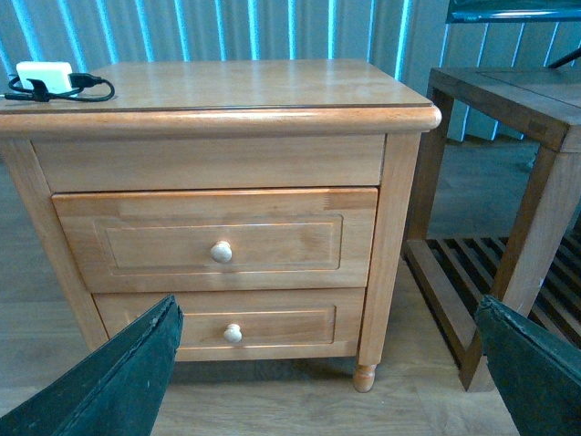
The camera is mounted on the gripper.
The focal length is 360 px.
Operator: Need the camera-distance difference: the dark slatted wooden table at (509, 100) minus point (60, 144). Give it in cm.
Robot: 14.9
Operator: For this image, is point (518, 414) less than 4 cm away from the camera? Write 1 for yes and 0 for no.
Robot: 0
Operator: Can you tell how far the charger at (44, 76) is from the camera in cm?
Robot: 38.1
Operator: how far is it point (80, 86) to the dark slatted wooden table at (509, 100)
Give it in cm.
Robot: 54.7
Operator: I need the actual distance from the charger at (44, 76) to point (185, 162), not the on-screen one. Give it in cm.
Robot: 17.8
